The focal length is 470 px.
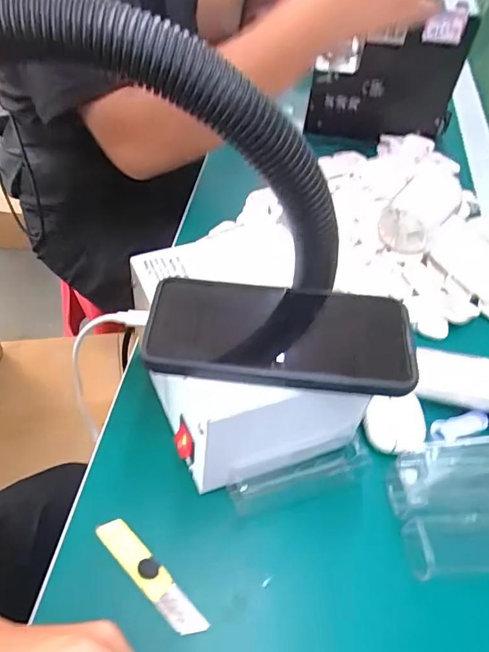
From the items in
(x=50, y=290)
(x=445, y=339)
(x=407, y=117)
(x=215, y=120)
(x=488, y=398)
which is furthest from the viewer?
(x=50, y=290)

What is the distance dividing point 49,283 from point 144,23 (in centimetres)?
192.0

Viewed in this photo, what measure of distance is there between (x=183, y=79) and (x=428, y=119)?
0.595m

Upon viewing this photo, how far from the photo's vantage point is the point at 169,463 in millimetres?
363

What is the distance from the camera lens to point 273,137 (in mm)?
267

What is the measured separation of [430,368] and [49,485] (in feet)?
1.353

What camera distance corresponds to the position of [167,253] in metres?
0.366

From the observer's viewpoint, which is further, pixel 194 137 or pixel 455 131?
pixel 455 131

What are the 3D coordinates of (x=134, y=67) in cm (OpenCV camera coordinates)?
(-5.2, -11.4, 23.7)

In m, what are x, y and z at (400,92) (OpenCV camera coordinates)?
(0.199, -0.295, 0.729)

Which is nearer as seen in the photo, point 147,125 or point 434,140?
point 147,125

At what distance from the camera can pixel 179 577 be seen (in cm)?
29.8

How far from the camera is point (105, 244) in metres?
0.835

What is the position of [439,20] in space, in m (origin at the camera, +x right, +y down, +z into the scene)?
(0.225, -0.352, 0.683)

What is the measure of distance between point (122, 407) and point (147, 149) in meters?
0.321

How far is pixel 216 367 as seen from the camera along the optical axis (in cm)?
27.6

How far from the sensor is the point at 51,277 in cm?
197.6

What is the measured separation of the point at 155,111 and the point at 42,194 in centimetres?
36.3

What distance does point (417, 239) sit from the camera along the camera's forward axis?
1.711 feet

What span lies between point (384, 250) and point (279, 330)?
23.4cm

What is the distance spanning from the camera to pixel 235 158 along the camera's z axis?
0.753 metres

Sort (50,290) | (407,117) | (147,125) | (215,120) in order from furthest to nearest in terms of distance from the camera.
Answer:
(50,290) → (407,117) → (147,125) → (215,120)

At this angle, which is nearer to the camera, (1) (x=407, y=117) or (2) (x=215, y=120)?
(2) (x=215, y=120)
